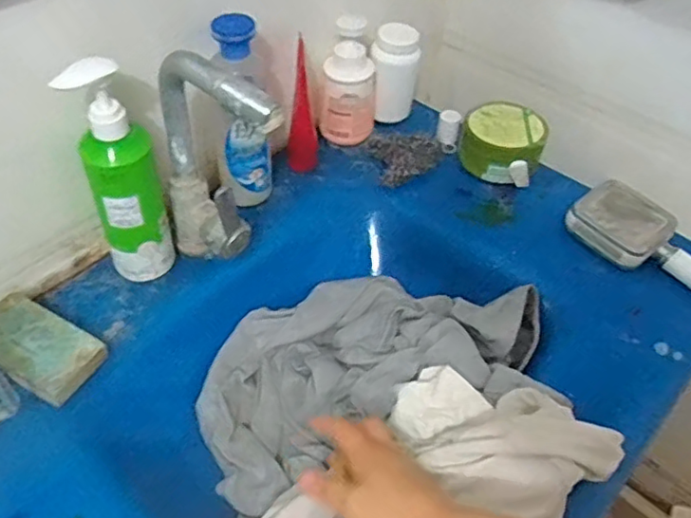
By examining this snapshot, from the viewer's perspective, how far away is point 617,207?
693 millimetres

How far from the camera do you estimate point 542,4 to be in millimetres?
778

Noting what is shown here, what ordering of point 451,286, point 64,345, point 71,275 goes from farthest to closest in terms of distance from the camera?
point 451,286 > point 71,275 > point 64,345

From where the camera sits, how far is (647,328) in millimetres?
636

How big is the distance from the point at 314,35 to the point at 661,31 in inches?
15.28

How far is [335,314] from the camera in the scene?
719 millimetres

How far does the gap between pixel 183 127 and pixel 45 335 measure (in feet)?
0.77

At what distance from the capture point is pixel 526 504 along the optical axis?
482mm

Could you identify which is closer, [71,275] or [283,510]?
[283,510]

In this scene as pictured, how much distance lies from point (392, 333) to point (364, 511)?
0.26 m

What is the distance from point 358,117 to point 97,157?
0.35 m

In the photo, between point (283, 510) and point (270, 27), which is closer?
point (283, 510)

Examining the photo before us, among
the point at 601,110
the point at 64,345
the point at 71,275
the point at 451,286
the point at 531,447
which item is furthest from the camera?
the point at 601,110

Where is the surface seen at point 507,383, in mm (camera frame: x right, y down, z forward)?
(153, 118, 595)

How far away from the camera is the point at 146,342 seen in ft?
2.03

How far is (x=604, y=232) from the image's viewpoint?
2.224 feet

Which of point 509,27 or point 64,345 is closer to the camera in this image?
point 64,345

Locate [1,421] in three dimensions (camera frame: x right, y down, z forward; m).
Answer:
(-0.300, 0.142, 0.523)

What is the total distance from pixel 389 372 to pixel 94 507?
301 mm

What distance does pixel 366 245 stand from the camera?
0.74 meters

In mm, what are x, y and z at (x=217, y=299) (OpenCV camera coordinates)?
(-144, 45, 687)

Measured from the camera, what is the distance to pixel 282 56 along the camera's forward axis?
2.287 ft

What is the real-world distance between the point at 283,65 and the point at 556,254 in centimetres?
37.7
